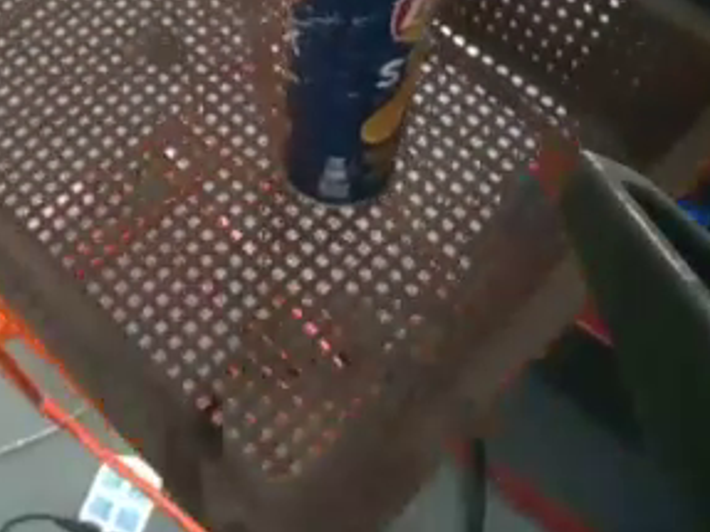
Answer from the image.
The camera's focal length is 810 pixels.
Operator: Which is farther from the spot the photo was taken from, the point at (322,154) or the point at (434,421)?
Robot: The point at (322,154).
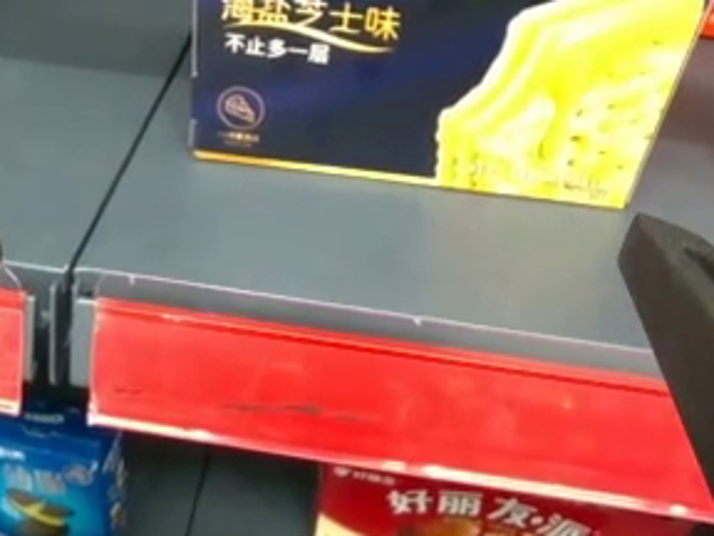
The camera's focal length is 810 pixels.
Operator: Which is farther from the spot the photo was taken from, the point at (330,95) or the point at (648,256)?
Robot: The point at (330,95).
